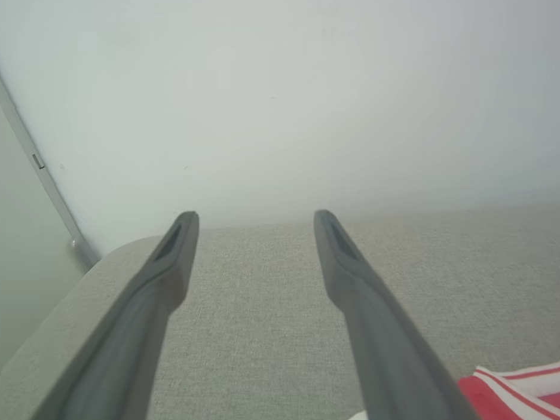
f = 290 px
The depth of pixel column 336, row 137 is 56.2 centimeters.
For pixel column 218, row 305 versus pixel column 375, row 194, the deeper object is pixel column 375, row 194.
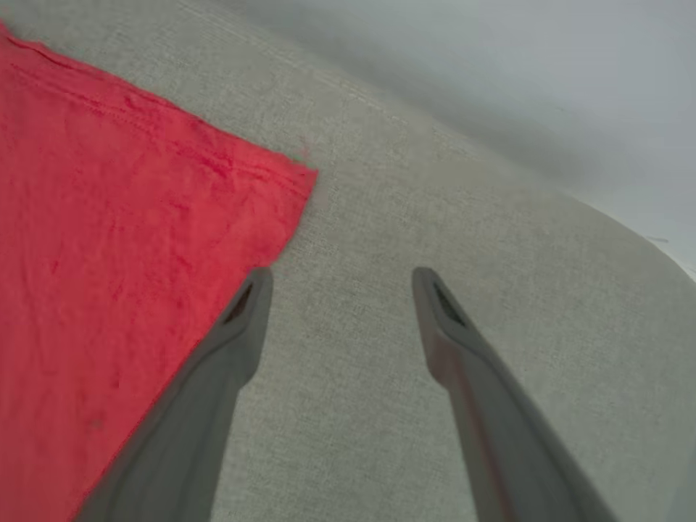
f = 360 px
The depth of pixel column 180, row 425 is 6.1 centimeters.
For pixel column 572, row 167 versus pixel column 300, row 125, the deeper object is pixel column 572, row 167.
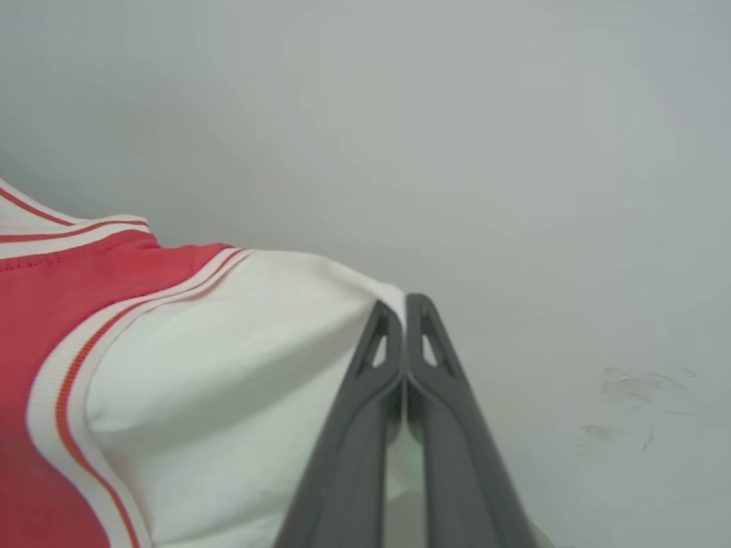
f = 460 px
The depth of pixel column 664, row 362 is 47.4 centimeters.
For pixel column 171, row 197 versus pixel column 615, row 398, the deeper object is pixel column 171, row 197.
